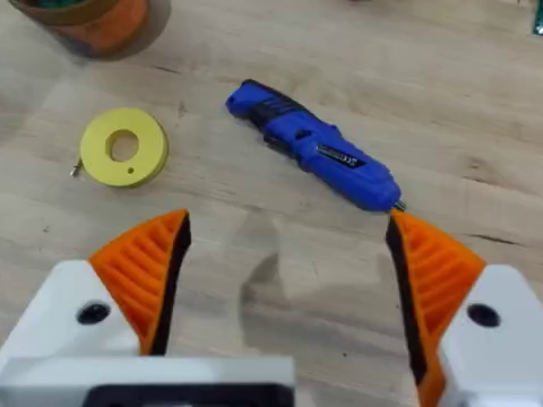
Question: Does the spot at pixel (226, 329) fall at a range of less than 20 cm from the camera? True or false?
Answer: False.

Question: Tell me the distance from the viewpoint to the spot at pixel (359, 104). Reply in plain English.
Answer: The spot at pixel (359, 104) is at a depth of 46.9 cm.

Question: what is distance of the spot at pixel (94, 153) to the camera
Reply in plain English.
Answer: The depth of the spot at pixel (94, 153) is 44.5 cm.

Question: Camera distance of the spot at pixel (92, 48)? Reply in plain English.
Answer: The spot at pixel (92, 48) is at a depth of 45.3 cm.

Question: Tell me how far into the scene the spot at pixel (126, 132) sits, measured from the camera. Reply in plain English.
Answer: The distance between the camera and the spot at pixel (126, 132) comes out to 45.5 cm.

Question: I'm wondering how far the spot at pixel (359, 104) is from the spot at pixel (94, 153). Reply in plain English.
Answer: The straight-line distance between the spot at pixel (94, 153) and the spot at pixel (359, 104) is 29.6 cm.

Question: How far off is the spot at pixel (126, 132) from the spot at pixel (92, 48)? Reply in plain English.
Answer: As the crow flies, the spot at pixel (92, 48) to the spot at pixel (126, 132) is 10.0 cm.

